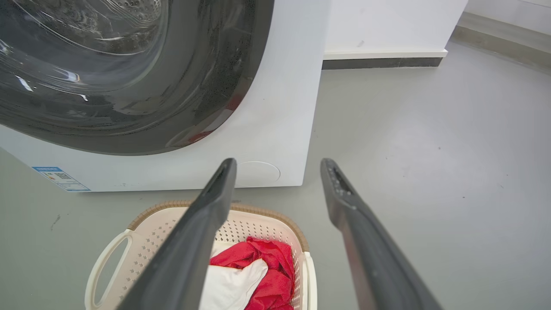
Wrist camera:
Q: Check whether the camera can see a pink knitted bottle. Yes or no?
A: no
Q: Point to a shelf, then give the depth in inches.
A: I don't see any shelf in this image.
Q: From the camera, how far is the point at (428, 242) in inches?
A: 17.6 inches
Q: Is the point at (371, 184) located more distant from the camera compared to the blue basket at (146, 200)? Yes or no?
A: I don't see the blue basket anywhere in the frame.
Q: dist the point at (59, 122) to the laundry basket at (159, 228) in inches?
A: 9.2 inches
